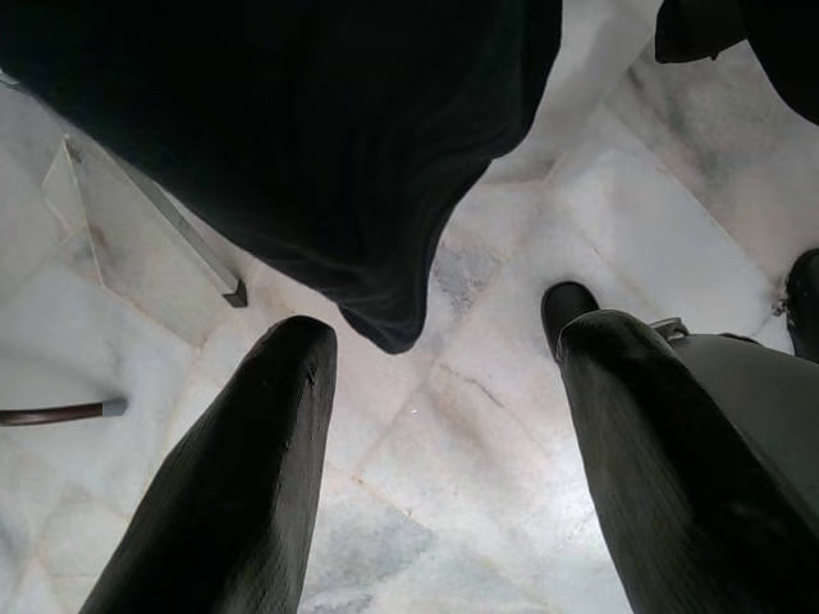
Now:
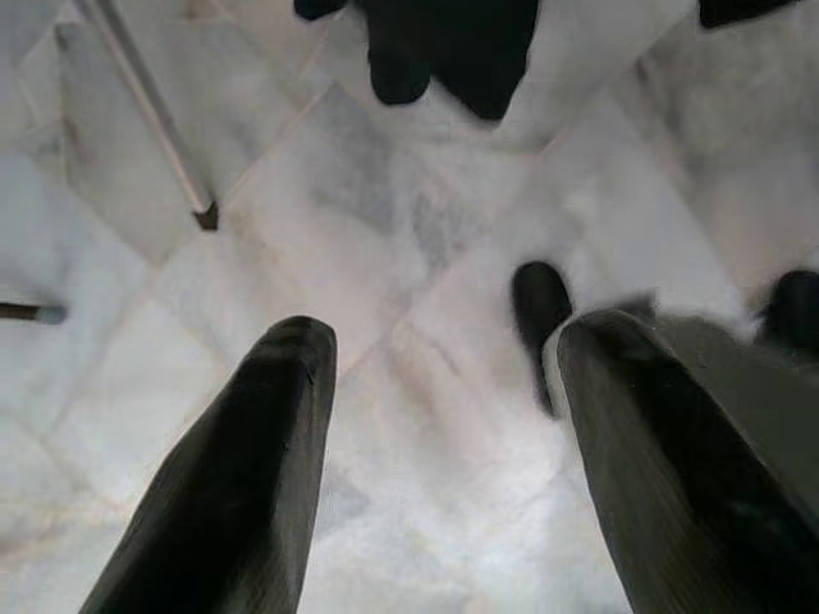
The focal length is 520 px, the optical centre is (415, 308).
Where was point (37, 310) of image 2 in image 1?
[102, 405]
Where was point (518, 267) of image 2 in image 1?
[543, 293]
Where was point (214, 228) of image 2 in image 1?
[244, 304]
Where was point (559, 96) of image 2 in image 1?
[556, 118]
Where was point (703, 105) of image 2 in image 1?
[705, 100]
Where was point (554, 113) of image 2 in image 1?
[553, 136]
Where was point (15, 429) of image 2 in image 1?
[104, 512]
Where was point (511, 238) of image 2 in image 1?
[530, 267]
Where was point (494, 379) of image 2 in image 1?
[536, 405]
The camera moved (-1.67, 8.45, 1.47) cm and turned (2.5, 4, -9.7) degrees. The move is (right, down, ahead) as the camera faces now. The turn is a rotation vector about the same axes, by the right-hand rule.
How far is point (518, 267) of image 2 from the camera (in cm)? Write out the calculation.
Match in image 1: (543, 293)
Lens distortion: small
With the camera's turn undone = (543, 293) rotated by (-2.5, -4, 9.7) degrees = (504, 334)
Disparity in y = 334 - 267 = 67 px
Pixels from centre = 334 - 308 = 26 px
Depth = (focal length · move down - pixels from centre · move ahead) / disparity = (520 · 8.45 - 26 · 1.47) / 67 = (4394 - 38.22) / 67 = 4355.78 / 67 = 65.0 cm
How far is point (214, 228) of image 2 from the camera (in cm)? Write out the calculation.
Match in image 1: (244, 304)
Lens distortion: small
With the camera's turn undone = (244, 304) rotated by (-2.5, -4, 9.7) degrees = (204, 294)
Disparity in y = 294 - 228 = 66 px
Pixels from centre = 294 - 308 = -14 px
Depth = (focal length · move down - pixels from centre · move ahead) / disparity = (520 · 8.45 - (-14) · 1.47) / 66 = (4394 - (-20.58)) / 66 = 4414.58 / 66 = 66.9 cm
